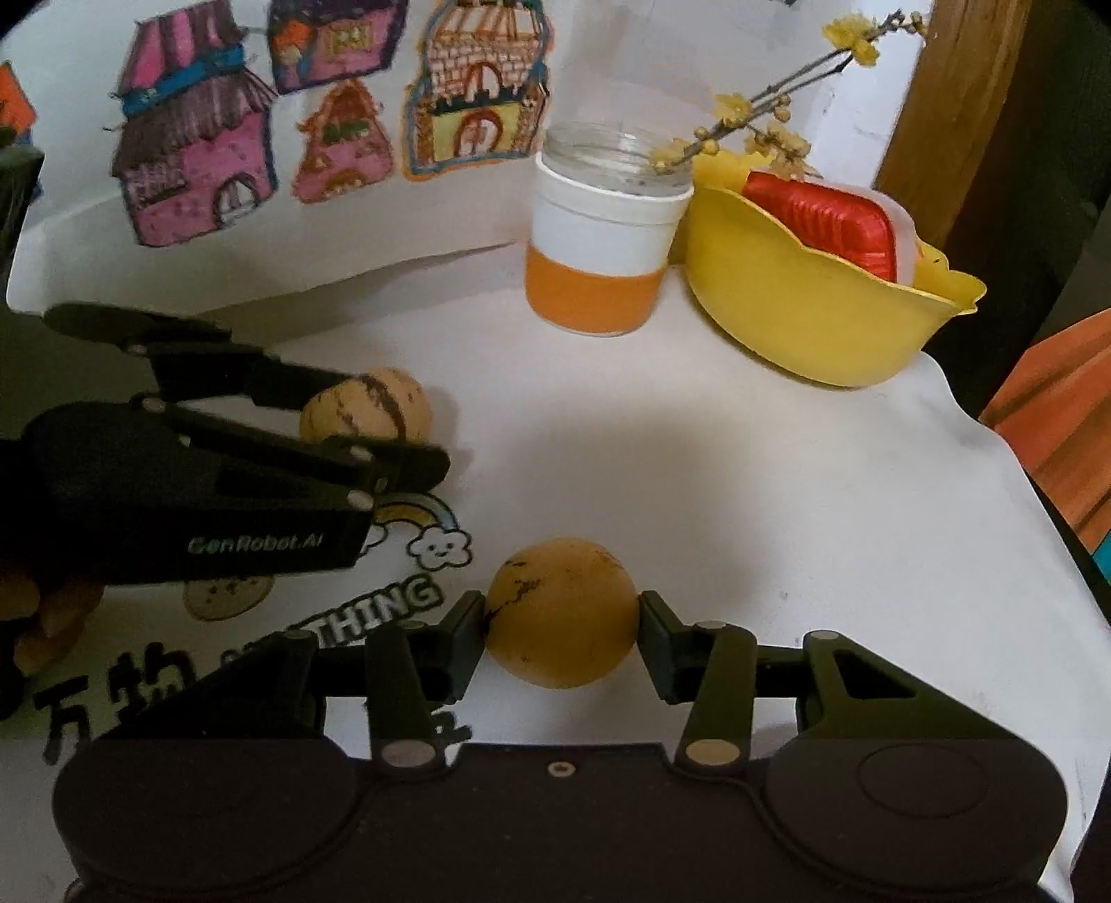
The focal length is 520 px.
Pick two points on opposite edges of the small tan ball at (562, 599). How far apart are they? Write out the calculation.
True span ≈ 4.0 cm
Endpoints: (562, 538), (562, 688)
Apparent span = 688 - 538 = 150 px
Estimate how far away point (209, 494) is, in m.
0.087
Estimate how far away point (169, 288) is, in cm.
18.0
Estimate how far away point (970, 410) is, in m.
0.496
